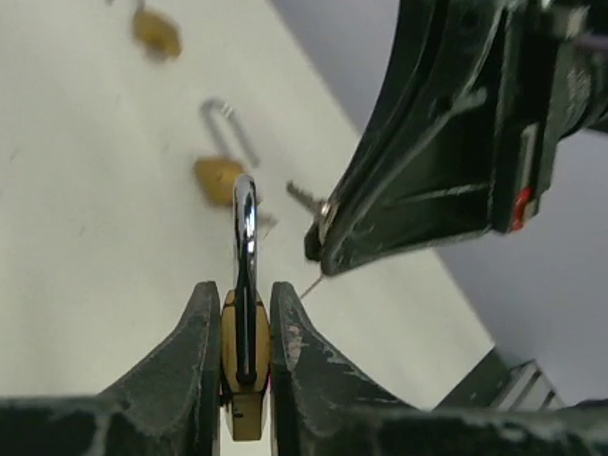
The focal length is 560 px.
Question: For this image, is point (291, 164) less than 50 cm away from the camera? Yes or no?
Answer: No

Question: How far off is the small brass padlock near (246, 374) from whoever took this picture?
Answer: 10.6 cm

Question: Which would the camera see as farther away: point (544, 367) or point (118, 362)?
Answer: Point (544, 367)

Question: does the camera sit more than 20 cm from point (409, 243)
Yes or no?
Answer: Yes

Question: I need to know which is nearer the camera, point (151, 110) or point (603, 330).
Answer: Point (151, 110)

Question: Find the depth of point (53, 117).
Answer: 39.5 cm

